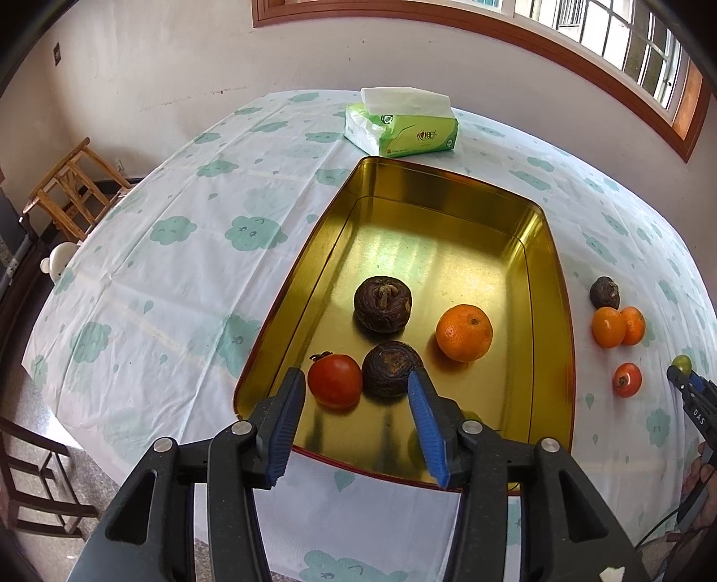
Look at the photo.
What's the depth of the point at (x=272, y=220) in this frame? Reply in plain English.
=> Along the camera's viewing axis, the point at (x=272, y=220) is 9.8 inches out.
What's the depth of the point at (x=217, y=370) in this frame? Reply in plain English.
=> Along the camera's viewing axis, the point at (x=217, y=370) is 6.7 inches out.
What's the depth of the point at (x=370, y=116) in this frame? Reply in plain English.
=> Along the camera's viewing axis, the point at (x=370, y=116) is 11.1 inches out.
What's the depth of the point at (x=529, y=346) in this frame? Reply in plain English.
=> Along the camera's viewing axis, the point at (x=529, y=346) is 7.3 inches out.
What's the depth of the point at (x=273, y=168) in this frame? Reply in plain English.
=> Along the camera's viewing axis, the point at (x=273, y=168) is 11.9 inches out.
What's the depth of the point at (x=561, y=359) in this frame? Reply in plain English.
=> Along the camera's viewing axis, the point at (x=561, y=359) is 5.4 inches out.
